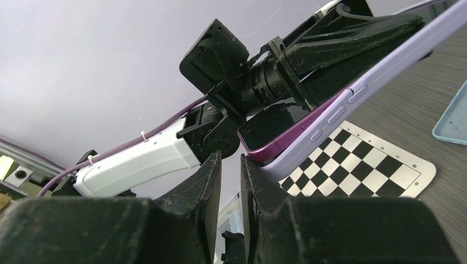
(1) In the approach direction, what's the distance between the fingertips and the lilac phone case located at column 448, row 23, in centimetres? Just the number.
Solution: 3.4
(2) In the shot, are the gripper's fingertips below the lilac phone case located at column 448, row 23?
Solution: yes
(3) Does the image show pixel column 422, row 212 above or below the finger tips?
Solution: below
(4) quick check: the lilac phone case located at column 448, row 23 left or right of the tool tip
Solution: right
